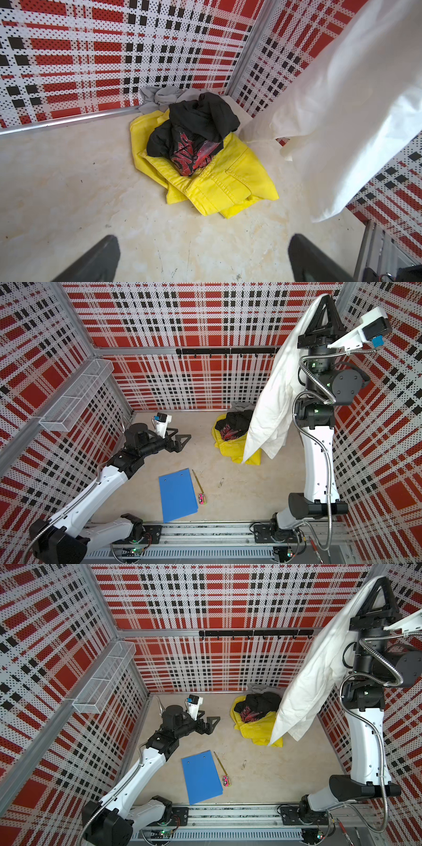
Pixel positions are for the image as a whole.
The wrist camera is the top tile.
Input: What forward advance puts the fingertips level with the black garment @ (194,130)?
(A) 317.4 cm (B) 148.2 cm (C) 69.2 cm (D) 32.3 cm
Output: D
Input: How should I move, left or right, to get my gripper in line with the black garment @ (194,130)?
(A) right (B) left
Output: B
